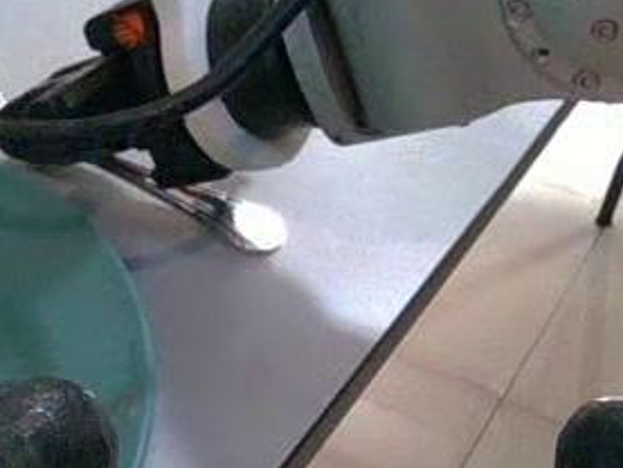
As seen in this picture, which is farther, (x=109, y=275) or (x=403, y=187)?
(x=403, y=187)

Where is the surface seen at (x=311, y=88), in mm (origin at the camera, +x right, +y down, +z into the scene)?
(0, -38, 249)

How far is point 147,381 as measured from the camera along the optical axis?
8.38 inches

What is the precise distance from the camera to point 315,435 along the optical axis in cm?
24.9

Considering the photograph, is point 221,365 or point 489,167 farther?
point 489,167

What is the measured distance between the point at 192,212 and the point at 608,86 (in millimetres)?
143

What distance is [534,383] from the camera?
3.611 feet

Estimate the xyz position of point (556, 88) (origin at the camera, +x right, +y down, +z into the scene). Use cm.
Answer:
(5.6, -3.3, 22.0)

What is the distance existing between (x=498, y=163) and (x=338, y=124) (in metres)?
0.12

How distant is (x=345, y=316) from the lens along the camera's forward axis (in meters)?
0.28

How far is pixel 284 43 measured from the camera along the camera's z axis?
24.6 cm

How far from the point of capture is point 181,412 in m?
0.24

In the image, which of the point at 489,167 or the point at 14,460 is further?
the point at 489,167

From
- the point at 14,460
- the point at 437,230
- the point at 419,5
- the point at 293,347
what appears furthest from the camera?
the point at 437,230

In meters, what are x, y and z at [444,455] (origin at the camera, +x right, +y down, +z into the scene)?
(0.148, 0.248, 1.010)

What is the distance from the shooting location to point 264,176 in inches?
13.05

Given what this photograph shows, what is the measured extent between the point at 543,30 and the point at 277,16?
6.3 centimetres

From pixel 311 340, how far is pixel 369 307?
0.03 metres

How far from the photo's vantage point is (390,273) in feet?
0.98

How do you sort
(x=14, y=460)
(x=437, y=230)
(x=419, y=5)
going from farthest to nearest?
(x=437, y=230)
(x=419, y=5)
(x=14, y=460)

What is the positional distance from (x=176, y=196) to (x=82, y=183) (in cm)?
3.4

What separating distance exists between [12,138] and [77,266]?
41 millimetres

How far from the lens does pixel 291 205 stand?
12.59 inches
